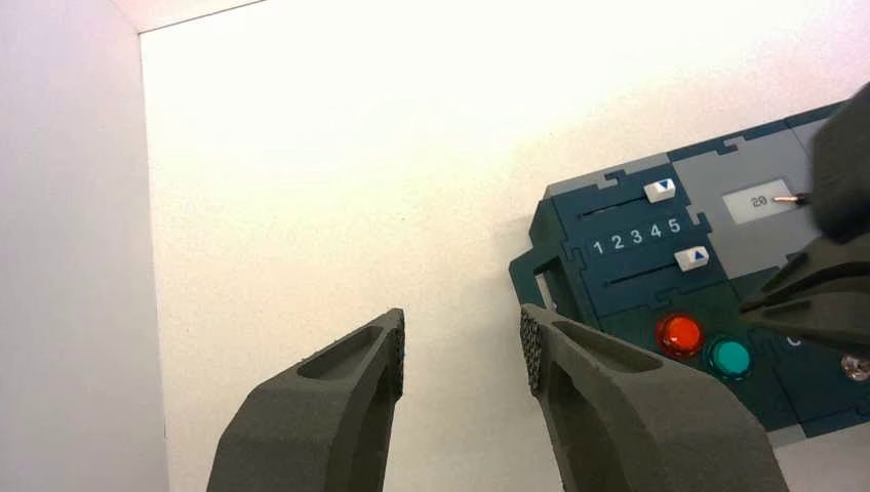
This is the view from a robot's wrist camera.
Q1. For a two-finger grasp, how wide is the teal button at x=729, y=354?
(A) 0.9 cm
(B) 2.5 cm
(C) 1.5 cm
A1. (B)

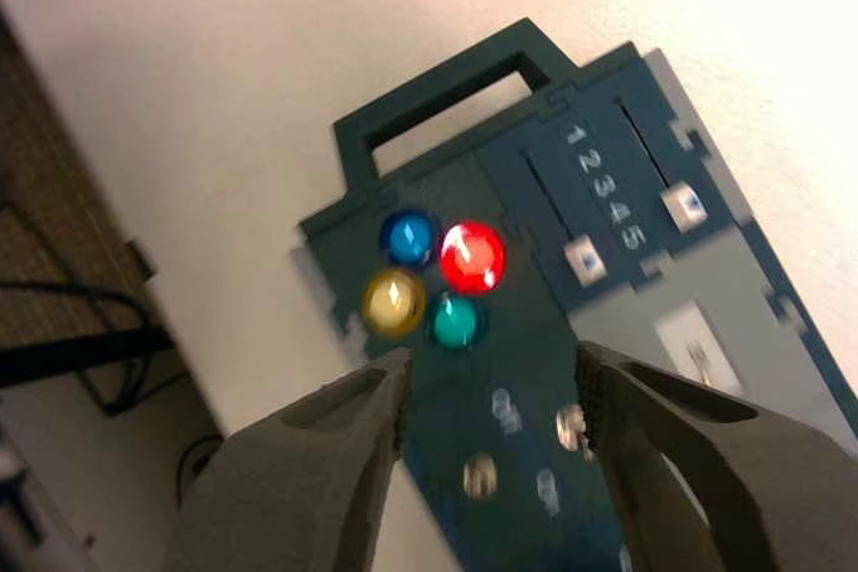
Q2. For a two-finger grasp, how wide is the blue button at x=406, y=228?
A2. 2.6 cm

